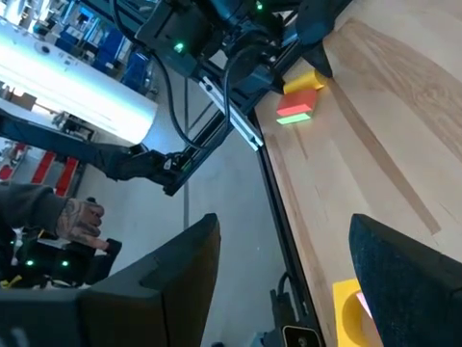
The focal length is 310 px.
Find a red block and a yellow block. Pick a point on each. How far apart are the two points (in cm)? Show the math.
Red block: at (298, 101), depth ≈ 43.5 cm
Yellow block: at (312, 80), depth ≈ 43.2 cm
Difference in the image plane ≈ 3.4 cm
Depth difference = 43.5 − 43.2 = 0.3 cm
Straight-line distance = √(difference in the image plane² + depth difference²) = √(3.4² + 0.3²) = 3.4 cm
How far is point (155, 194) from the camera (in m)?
3.075
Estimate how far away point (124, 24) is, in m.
0.451
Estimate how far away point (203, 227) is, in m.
0.093
